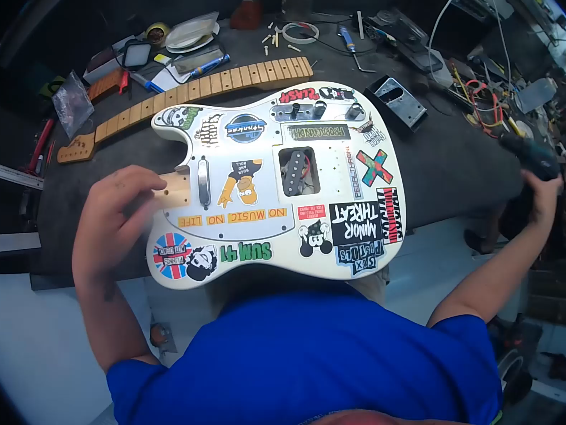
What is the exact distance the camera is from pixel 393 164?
316 mm

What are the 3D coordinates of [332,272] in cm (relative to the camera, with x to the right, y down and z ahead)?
(6.6, 8.1, 28.4)

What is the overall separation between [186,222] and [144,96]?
0.364 m

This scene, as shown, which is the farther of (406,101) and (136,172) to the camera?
(406,101)

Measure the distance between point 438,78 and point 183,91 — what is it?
586 millimetres

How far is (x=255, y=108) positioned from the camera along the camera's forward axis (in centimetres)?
29.9

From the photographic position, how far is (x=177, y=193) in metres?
0.293

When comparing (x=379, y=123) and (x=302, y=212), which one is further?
(x=379, y=123)

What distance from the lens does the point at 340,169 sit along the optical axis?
304 mm

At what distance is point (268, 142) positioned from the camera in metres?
0.295

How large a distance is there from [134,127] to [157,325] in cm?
117.6

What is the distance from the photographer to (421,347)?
175 millimetres

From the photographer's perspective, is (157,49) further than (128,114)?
Yes

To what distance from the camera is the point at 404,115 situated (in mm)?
351

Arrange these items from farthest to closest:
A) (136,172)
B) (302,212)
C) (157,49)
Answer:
(157,49), (302,212), (136,172)

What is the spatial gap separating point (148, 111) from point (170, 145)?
0.087m

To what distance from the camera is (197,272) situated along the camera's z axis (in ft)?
0.866

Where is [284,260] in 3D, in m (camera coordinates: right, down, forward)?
(0.001, 0.062, 0.279)

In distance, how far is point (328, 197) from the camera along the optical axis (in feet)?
0.970

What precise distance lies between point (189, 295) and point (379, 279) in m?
0.933

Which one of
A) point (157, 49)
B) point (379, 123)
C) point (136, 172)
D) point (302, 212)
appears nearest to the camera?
point (136, 172)

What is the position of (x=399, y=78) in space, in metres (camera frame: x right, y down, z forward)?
(0.269, -0.313, 0.390)

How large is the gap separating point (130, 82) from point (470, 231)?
1.834 m
